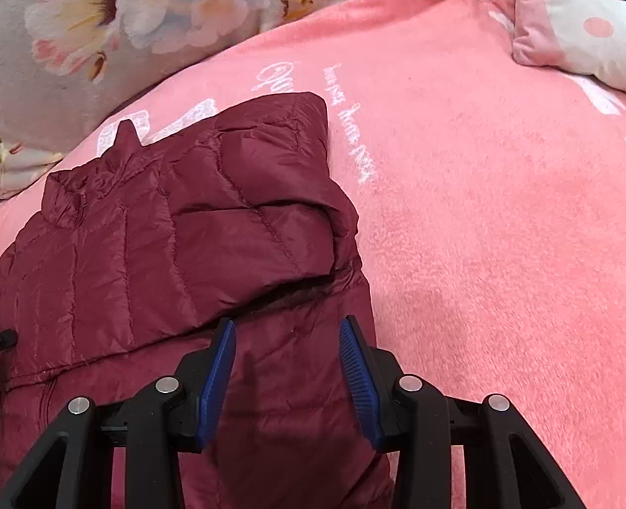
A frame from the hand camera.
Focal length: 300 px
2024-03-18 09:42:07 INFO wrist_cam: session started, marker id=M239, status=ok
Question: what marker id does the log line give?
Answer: M239

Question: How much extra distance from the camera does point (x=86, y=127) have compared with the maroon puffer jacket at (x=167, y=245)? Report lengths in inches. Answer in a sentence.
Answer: Along the viewing axis, point (x=86, y=127) lies beyond the maroon puffer jacket at (x=167, y=245) by 8 inches.

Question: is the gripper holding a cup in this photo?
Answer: no, there's no cup between the gripper's fingers.

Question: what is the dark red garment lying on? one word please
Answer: blanket

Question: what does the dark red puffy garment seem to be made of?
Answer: quilted, padded synthetic fabric

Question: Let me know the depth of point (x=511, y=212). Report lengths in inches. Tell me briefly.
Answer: Point (x=511, y=212) is at a depth of 7 inches.

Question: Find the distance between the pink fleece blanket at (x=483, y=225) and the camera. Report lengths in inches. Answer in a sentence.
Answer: The image puts the pink fleece blanket at (x=483, y=225) at a depth of 7 inches.

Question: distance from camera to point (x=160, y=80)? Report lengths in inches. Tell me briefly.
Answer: Along the camera's viewing axis, point (x=160, y=80) is 16 inches out.

